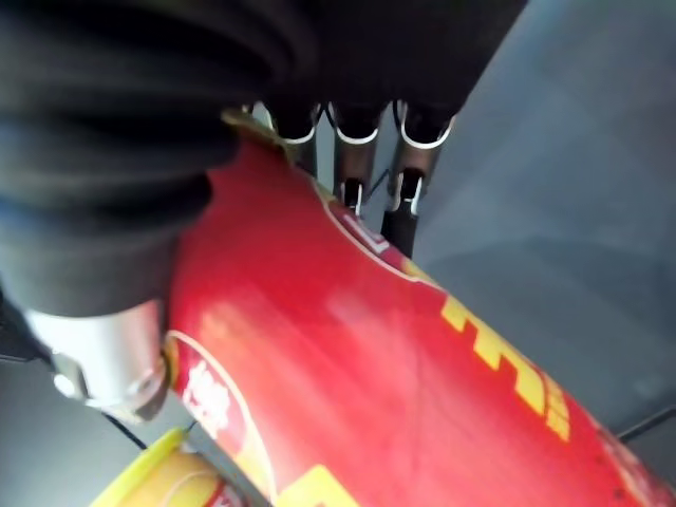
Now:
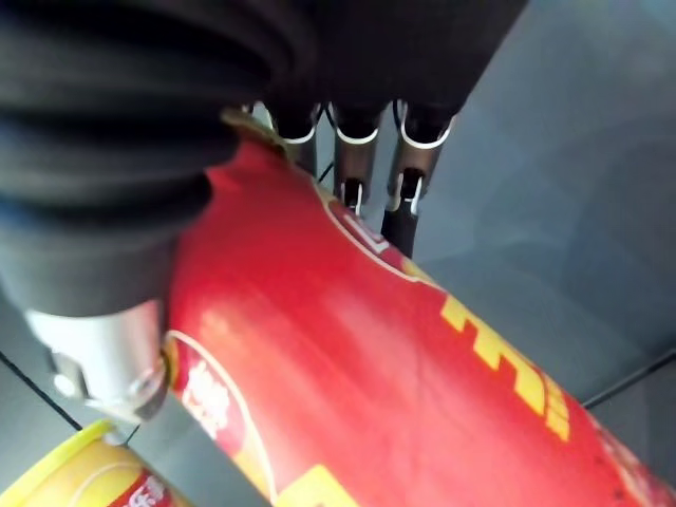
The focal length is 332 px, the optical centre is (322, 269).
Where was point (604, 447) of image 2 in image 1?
on the gripper
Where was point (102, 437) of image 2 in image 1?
[179, 446]
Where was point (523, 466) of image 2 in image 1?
moved
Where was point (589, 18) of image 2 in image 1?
out of view
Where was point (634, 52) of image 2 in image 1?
out of view
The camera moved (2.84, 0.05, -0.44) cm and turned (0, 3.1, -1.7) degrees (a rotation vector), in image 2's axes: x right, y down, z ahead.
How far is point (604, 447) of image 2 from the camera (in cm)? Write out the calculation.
Match in image 1: it moves with the camera, so can't triangulate
Depth by eye ~ 7.8 cm
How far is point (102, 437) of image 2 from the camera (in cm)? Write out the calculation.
Match in image 1: (179, 446)
Lens distortion: small
Without the rotation = (179, 446) rotated by (0, -3.1, 1.7) degrees = (152, 446)
Parallax in x = 152 - 102 = 50 px
Pixels from centre = 152 - 322 = -170 px
Depth = (focal length * move right - pixels from centre * move ahead) / parallax = (332 * 2.84 - (-170) * (-0.44)) / 50 = (942.88 - 74.8) / 50 = 868.08 / 50 = 17.4 cm
